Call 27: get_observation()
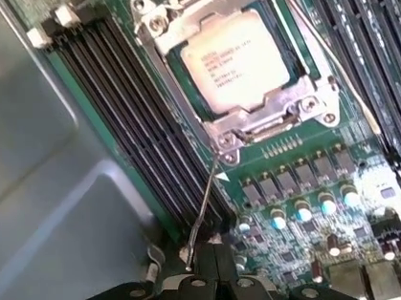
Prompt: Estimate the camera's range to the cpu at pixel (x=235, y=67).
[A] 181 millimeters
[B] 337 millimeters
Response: A

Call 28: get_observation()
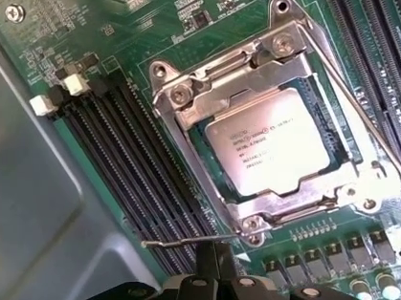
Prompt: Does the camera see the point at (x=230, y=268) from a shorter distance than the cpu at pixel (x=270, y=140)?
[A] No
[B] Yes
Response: B

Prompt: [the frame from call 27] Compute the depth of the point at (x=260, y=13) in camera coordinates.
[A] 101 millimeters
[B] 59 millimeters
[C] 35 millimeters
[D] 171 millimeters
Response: D

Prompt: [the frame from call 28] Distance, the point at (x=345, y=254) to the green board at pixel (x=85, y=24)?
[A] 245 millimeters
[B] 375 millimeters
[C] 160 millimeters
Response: C

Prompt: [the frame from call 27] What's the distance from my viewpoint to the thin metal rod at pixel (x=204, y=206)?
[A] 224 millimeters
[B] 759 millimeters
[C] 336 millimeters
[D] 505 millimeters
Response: A

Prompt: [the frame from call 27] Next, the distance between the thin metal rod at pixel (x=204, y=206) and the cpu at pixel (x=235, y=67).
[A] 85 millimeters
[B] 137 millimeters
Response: A

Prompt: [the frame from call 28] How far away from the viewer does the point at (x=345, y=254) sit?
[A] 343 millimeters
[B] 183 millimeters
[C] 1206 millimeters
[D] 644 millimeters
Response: B

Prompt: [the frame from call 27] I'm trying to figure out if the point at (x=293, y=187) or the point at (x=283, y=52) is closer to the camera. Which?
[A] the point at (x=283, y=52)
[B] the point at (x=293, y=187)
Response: A

